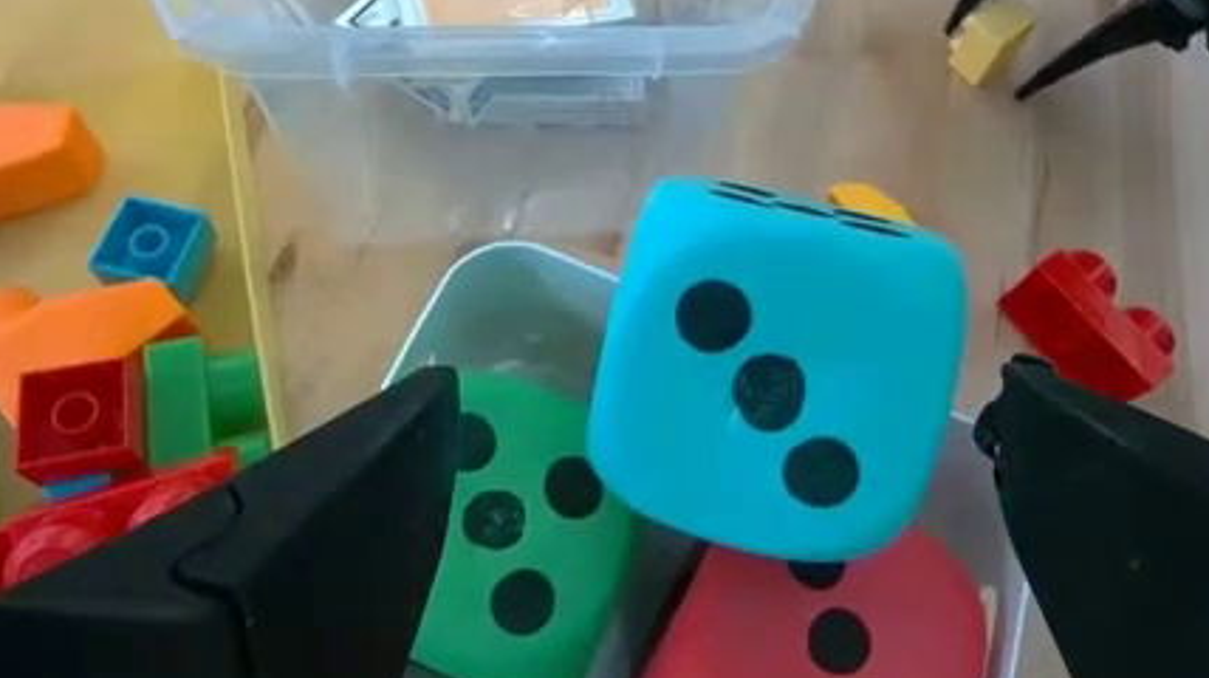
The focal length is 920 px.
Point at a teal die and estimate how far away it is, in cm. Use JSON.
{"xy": [778, 365], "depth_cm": 20.9}
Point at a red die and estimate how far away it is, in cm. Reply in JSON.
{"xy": [814, 628], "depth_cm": 24.9}
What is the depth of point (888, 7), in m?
0.479
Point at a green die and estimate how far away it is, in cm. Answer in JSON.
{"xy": [526, 540], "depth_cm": 25.2}
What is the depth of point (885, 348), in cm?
20.6
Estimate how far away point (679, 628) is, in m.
0.254
